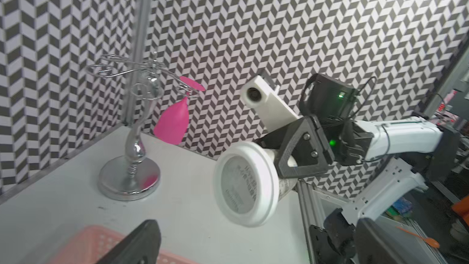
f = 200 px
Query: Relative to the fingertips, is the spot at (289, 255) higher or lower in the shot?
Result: lower
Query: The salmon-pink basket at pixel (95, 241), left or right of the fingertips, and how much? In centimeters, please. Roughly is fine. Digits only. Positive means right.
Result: -28
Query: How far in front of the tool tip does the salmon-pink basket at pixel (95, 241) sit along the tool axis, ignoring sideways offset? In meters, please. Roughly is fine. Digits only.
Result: 0.17
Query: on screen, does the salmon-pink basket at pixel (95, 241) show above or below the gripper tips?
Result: below
